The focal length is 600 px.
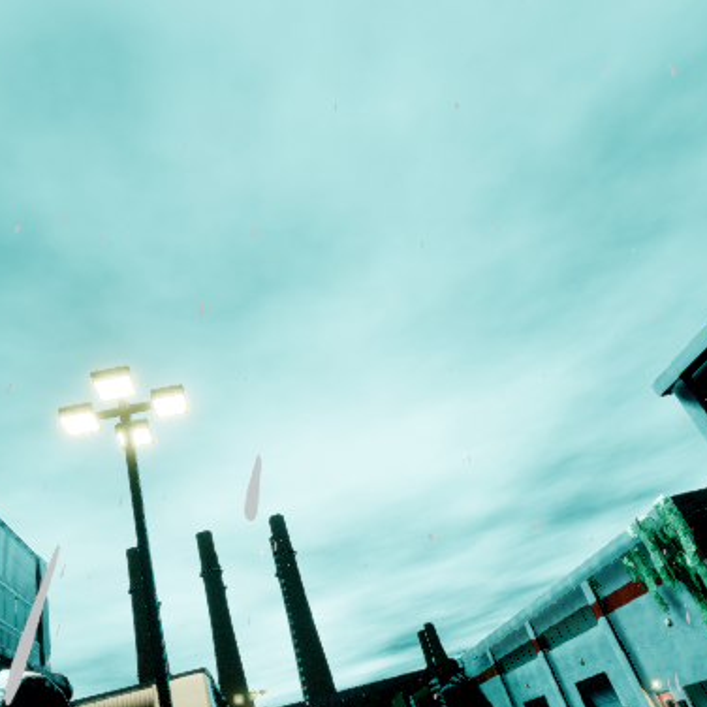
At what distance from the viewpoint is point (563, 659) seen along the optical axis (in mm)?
45396

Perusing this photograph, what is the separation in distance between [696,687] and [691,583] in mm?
6332

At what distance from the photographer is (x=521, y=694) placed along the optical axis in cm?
5286

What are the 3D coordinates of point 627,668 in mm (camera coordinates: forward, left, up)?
(37948, -17202, -20260)

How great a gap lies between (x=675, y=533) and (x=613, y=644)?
1124 cm

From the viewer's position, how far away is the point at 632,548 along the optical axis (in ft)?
119

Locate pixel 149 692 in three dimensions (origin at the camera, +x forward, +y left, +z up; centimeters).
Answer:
(992, 376, -629)

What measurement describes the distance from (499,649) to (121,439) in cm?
5491

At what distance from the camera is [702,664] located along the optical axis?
1274 inches

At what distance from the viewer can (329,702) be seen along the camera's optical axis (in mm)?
62080

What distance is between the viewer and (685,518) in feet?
106

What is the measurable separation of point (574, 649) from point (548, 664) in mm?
4793

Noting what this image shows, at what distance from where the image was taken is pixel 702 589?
1225 inches

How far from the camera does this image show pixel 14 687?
868 millimetres

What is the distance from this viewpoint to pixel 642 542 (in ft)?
117

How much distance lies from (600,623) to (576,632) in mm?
4266

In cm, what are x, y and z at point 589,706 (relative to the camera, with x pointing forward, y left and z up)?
(4338, -1729, -2629)
